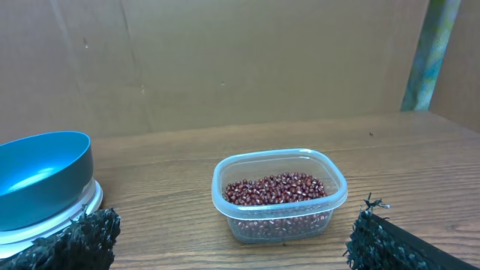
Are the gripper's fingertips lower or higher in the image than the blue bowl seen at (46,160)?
lower
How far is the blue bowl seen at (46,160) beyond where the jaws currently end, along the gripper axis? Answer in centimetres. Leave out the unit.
26.4
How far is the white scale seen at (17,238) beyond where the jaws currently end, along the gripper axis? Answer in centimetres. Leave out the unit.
13.7
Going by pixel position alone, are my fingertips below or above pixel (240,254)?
above
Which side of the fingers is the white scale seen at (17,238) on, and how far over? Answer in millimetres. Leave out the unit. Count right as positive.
-263
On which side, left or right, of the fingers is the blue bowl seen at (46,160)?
left
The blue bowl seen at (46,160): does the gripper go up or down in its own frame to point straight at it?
down
